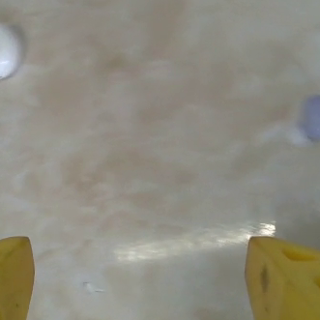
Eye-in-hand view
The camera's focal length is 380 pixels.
If the gripper were to line up with the loose lilac earbud at (318,116), would it shift left or right?
right
How far ahead of the fingertips is the loose lilac earbud at (318,116), measured along the gripper's pointing direction? (in centimetres) No need to be exact. Digits only.
9
